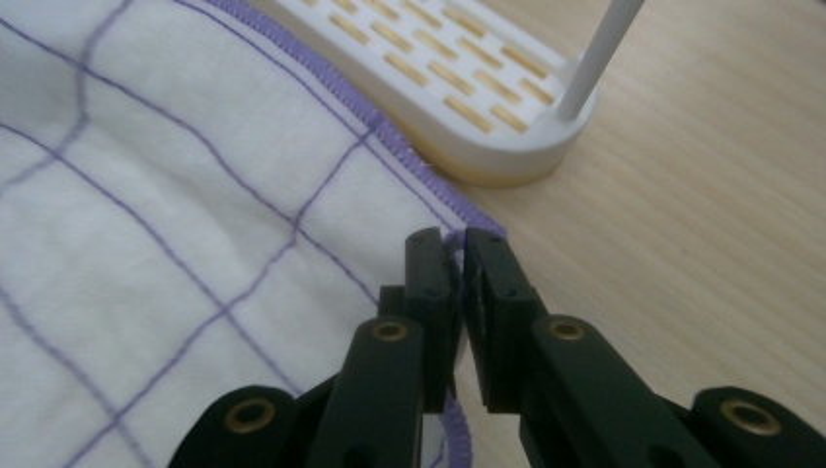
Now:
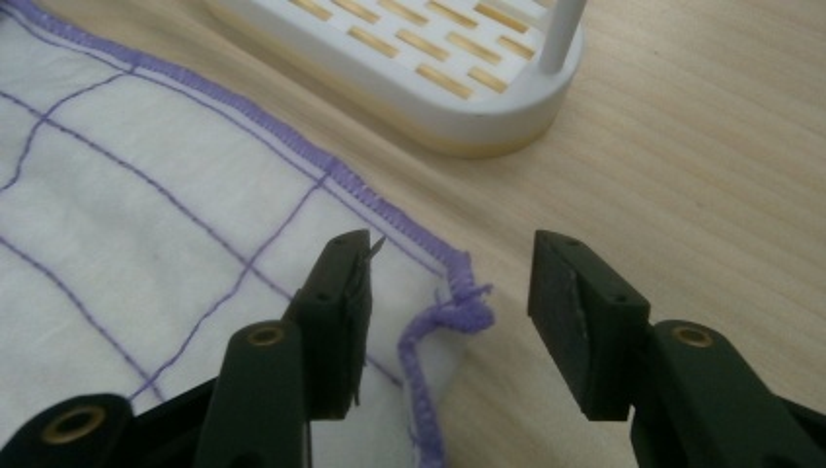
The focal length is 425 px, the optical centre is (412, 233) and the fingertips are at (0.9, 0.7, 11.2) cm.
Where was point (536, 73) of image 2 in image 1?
[554, 118]
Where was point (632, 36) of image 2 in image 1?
[637, 91]
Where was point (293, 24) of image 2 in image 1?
[334, 44]
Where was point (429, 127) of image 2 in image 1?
[451, 154]
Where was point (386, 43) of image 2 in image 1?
[418, 73]
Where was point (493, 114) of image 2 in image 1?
[512, 151]
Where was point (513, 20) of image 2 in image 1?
[535, 66]
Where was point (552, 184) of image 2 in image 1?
[556, 218]
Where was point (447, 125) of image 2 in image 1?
[467, 155]
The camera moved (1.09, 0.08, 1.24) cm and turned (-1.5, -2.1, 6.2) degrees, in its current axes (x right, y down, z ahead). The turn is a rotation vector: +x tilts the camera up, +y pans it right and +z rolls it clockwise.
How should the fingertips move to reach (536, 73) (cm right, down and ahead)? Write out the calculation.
Same point in image 1: (554, 118)
Lens distortion: small
With the camera's turn undone = (554, 118) rotated by (1.5, 2.1, -6.2) degrees = (559, 89)
Disparity in x = 559 - 536 = 23 px
Pixels from centre = 559 - 412 = 147 px
Depth = (focal length × move right - pixels from centre × move ahead) / disparity = (425 × 1.09 - 147 × 1.24) / 23 = (463.25 - 182.28) / 23 = 280.97 / 23 = 12.2 cm
Right of the camera = (x - centre x) × depth / focal length = (536 - 412) × 12.2 / 425 = 3.6 cm
Down from the camera = (y - centre y) × depth / focal length = (73 - 233) × 12.2 / 425 = -4.6 cm
Offset = (right, down, depth) - fingertips = (3.6, -4.6, 12.2) - (0.9, 0.7, 11.2) = (2.7, -5.3, 1.0) cm
Between the fingers? no
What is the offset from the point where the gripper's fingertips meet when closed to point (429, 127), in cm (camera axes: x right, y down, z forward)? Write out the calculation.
Same point in image 1: (451, 154)
Lens distortion: small
With the camera's turn undone = (451, 154) rotated by (1.5, 2.1, -6.2) degrees = (458, 137)
Disparity in x = 458 - 429 = 29 px
Pixels from centre = 458 - 412 = 46 px
Depth = (focal length × move right - pixels from centre × move ahead) / disparity = (425 × 1.09 - 46 × 1.24) / 29 = (463.25 - 57.04) / 29 = 406.21 / 29 = 14.0 cm
Right of the camera = (x - centre x) × depth / focal length = (429 - 412) × 14.0 / 425 = 0.6 cm
Down from the camera = (y - centre y) × depth / focal length = (127 - 233) × 14.0 / 425 = -3.5 cm
Offset = (right, down, depth) - fingertips = (0.6, -3.5, 14.0) - (0.9, 0.7, 11.2) = (-0.3, -4.2, 2.8) cm
Between the fingers? no
